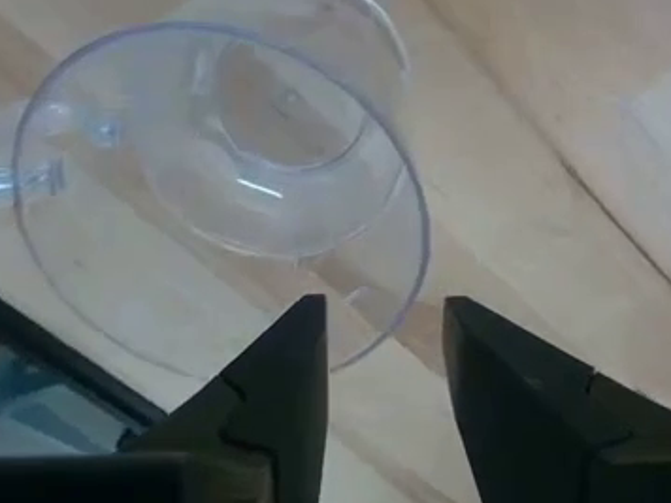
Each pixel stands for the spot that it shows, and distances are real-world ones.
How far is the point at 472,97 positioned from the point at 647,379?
0.125 m

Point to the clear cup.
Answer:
[213, 179]

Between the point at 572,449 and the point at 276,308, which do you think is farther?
the point at 276,308

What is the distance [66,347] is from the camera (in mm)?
242

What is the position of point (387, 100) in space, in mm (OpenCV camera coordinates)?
(15, -44, 175)

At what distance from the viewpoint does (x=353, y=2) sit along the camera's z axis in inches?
6.38

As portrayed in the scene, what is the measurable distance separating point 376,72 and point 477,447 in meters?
0.112

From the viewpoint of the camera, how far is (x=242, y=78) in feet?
0.581

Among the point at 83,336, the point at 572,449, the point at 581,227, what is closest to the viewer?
the point at 572,449

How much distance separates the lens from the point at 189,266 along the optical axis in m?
0.214

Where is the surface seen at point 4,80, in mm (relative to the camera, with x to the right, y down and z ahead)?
(-101, -53, 185)

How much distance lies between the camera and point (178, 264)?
0.704ft

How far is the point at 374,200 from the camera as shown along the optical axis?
19.3 cm

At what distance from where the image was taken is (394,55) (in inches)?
6.62

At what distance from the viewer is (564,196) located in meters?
0.186

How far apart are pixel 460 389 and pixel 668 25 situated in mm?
120

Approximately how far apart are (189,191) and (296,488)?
143mm

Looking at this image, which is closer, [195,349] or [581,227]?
[581,227]
